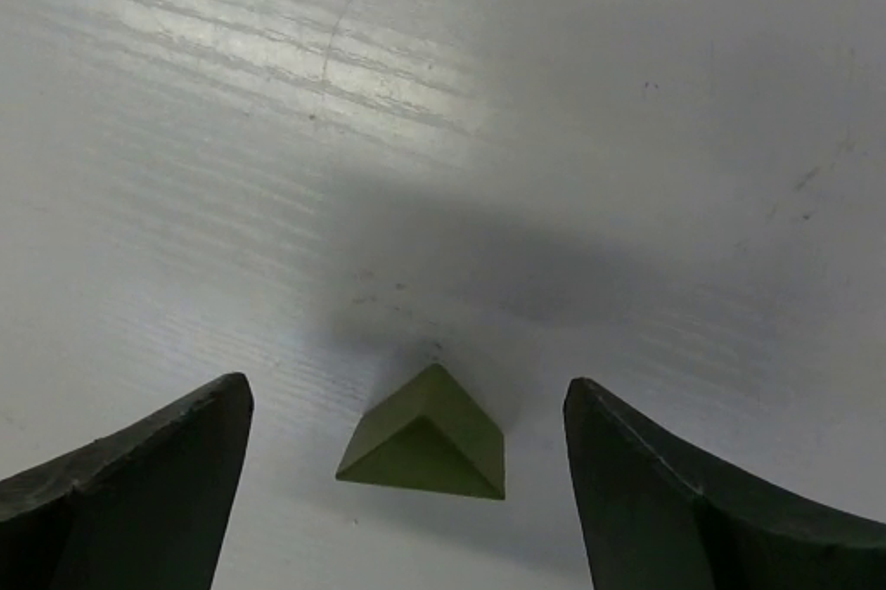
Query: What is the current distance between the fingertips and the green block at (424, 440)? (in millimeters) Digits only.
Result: 11
